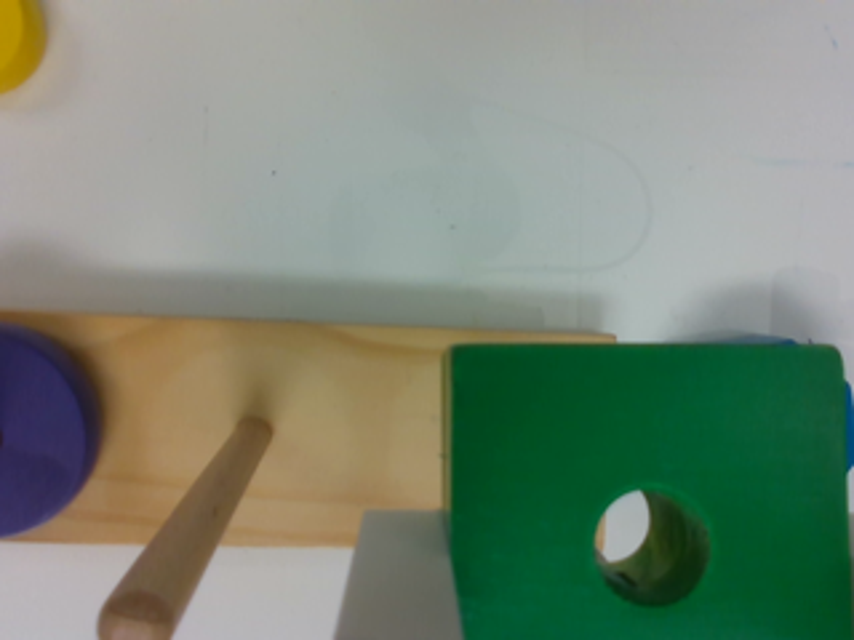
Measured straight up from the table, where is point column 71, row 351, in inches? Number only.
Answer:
0.8
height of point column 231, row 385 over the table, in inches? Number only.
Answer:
0.8
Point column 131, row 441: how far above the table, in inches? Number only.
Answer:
0.8
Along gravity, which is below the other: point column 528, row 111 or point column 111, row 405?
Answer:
point column 528, row 111
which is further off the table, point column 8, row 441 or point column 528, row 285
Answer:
point column 8, row 441
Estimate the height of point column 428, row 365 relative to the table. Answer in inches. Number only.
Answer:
0.8
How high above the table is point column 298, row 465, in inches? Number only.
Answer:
0.8
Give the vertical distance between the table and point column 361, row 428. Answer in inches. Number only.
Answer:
0.8
